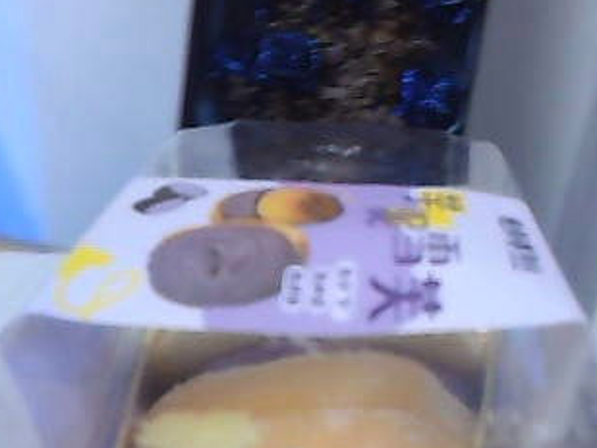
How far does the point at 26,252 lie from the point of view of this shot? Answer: Approximately 527 mm.
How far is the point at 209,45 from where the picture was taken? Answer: Around 660 mm.
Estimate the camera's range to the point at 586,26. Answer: About 720 mm.
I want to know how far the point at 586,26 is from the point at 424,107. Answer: Just about 171 mm.
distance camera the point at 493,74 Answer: It's about 747 mm away.
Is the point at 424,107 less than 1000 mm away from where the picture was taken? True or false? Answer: True
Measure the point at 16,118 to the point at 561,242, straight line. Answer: It's about 510 mm.
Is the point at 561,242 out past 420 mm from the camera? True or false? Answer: True
